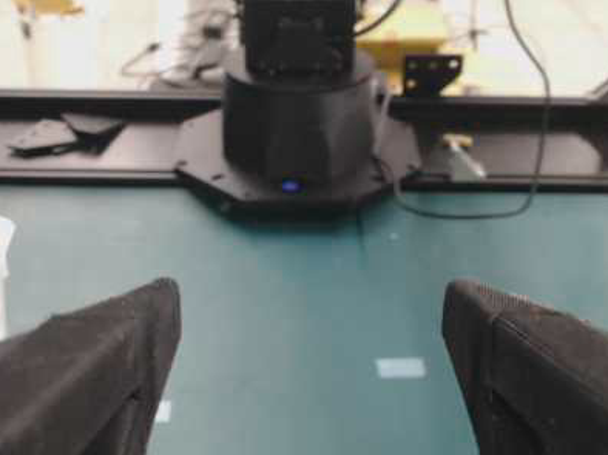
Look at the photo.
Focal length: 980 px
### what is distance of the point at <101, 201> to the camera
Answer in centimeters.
78.8 cm

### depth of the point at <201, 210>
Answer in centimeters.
77.6 cm

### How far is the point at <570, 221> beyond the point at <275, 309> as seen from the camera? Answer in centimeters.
11.3 cm

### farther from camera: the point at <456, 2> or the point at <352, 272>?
the point at <456, 2>

